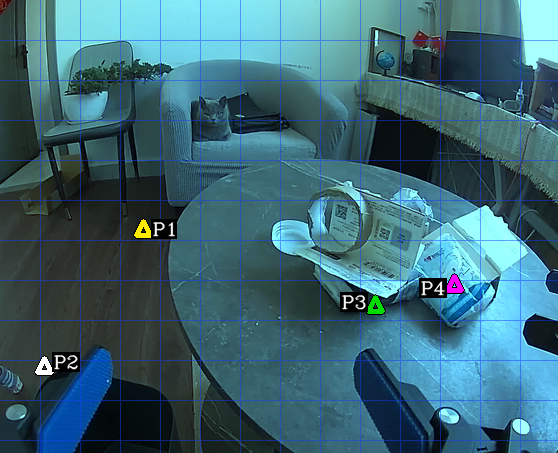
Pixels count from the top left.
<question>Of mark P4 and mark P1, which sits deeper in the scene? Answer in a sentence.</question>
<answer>Between mark P1 and mark P4, the one that lies farther from the camera is mark P1.</answer>
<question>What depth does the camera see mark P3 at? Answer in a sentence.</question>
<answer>The camera sees mark P3 at a depth of 20.2 centimetres.</answer>
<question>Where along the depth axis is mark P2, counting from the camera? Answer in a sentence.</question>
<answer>Along the camera's viewing axis, mark P2 is 57.3 centimetres out.</answer>
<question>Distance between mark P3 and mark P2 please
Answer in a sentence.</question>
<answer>In the real scene, mark P3 and mark P2 are separated by 84.3 centimetres, point to point.</answer>
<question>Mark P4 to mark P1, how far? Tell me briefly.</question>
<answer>Straight-line distance, mark P4 to mark P1: 121.0 centimetres.</answer>
